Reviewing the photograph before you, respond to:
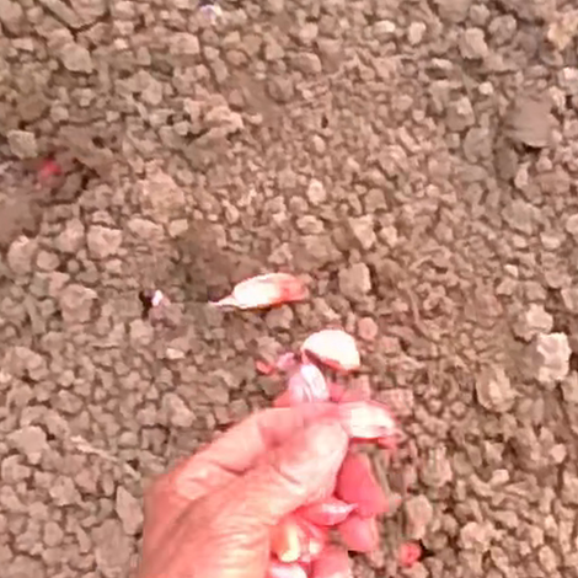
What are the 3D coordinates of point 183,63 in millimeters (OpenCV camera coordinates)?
(-52, -113, 490)

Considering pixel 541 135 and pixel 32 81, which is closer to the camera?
pixel 541 135

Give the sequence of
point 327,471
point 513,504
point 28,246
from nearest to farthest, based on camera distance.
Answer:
1. point 327,471
2. point 513,504
3. point 28,246

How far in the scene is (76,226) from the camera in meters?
0.48

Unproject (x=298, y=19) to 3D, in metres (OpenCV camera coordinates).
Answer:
(0.005, -0.134, 0.486)

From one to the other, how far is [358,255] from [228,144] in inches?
3.38

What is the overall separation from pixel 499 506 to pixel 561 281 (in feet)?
0.36

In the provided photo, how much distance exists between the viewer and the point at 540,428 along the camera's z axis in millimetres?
444

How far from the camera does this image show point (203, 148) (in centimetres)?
48.1

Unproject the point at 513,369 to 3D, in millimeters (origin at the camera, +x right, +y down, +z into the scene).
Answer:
(107, 38, 448)

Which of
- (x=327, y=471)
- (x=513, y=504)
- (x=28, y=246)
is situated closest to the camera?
(x=327, y=471)

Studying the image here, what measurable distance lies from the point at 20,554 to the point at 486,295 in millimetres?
262

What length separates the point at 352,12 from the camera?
485mm

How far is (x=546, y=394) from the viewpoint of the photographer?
44.6cm

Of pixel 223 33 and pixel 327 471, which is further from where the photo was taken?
pixel 223 33

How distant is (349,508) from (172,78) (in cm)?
24.1

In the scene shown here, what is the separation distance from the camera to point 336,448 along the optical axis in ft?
1.17

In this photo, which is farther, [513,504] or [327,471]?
[513,504]

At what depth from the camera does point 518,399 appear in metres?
0.45

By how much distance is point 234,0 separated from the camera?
49.4cm

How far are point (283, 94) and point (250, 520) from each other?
235 millimetres

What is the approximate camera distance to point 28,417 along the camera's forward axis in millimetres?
487

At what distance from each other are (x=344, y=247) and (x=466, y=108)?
0.09 m
